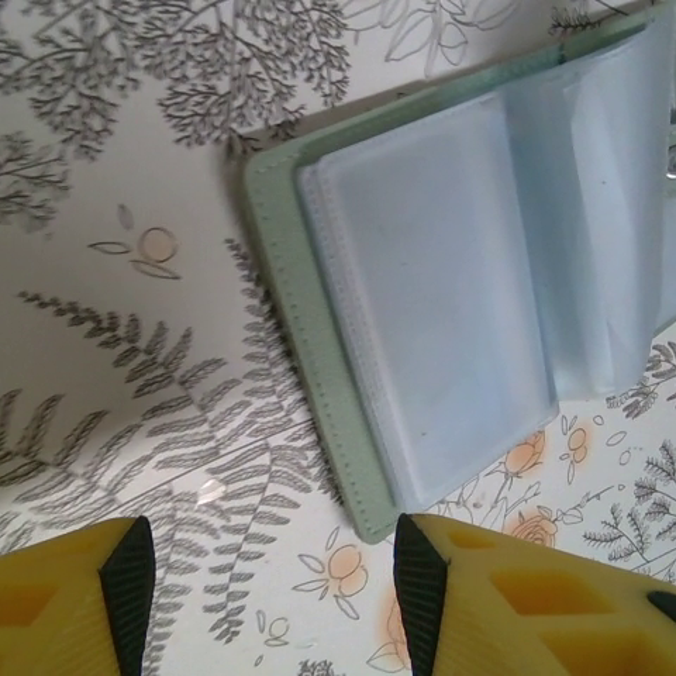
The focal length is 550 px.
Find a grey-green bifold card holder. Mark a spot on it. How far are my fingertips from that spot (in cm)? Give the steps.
Where the fingertips would meet: at (274, 539), depth ≈ 9.4 cm
Grey-green bifold card holder: at (473, 245), depth ≈ 13.8 cm
Forward = object depth - fingertip depth = 13.8 - 9.4 = 4.4 cm
Right of the fingertips ≈ 5.1 cm
Down from the fingertips ≈ -5.8 cm
Total distance = √(forward² + right² + down²) = √(4.4² + 5.1² + (-5.8)²) = 8.9 cm
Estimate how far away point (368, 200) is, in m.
0.12
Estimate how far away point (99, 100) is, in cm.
10.4
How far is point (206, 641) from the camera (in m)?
0.14
